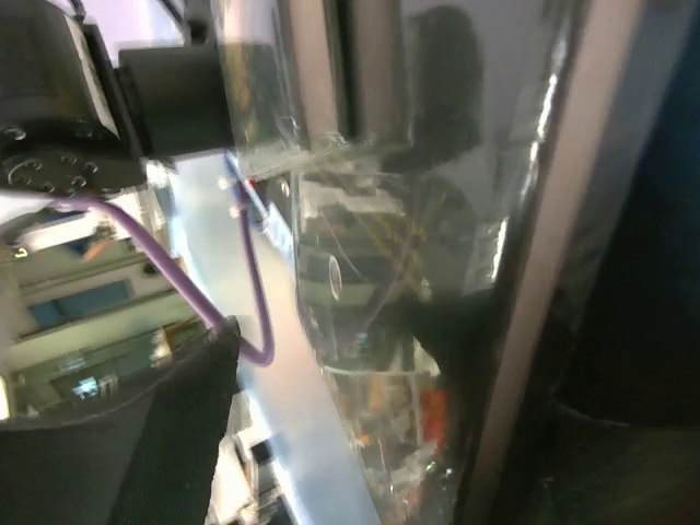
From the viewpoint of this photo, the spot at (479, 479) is 10.5 centimeters away.
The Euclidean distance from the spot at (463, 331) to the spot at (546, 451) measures 2.8 centimeters.
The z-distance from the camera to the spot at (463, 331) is 9.4 centimeters.
